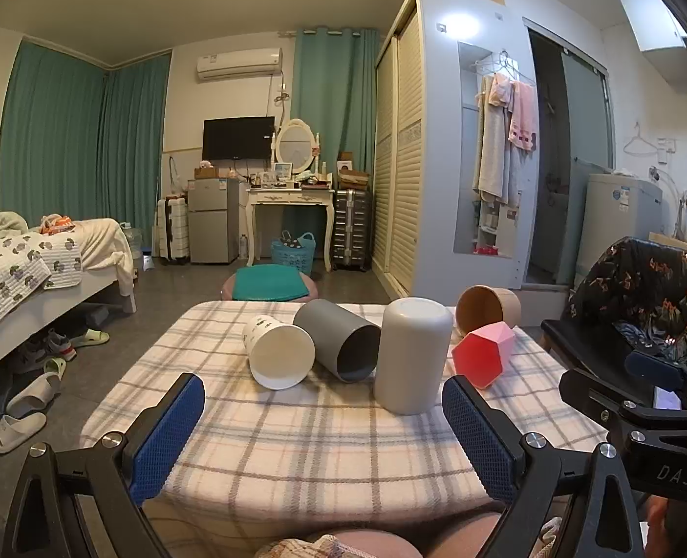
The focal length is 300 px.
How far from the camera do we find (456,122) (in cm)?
127.8

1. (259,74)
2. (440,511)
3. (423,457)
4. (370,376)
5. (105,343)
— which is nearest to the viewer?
(440,511)

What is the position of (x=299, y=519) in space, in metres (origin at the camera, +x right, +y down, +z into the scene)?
(-0.028, 0.170, 0.161)

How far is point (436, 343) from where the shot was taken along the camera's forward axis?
25.4 cm

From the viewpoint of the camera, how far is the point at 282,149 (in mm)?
2633

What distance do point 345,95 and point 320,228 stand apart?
4.491 ft

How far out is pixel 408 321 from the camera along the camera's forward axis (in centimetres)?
25.4

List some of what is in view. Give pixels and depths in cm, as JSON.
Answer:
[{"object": "dark grey cup", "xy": [338, 344], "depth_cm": 29.6}, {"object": "plaid table", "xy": [333, 447], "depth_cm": 22.7}, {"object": "brown cup", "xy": [487, 308], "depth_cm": 45.8}, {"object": "light grey cup", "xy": [412, 356], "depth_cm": 25.7}, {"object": "pink cup", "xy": [483, 354], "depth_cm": 30.5}, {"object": "white cup", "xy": [277, 354], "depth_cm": 29.3}]

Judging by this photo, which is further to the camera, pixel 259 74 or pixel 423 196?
pixel 259 74

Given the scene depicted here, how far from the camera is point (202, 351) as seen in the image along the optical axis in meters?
0.353

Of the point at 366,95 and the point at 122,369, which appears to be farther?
the point at 366,95

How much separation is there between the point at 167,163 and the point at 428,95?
2.719 m

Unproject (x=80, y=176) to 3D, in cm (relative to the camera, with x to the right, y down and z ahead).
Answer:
(-284.9, -119.3, 220.8)

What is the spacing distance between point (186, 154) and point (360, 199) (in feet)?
6.145

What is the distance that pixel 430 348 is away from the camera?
254 mm

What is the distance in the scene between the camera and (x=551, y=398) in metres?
0.279

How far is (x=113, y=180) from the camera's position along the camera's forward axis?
8.633ft

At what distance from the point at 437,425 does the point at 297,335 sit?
0.168m
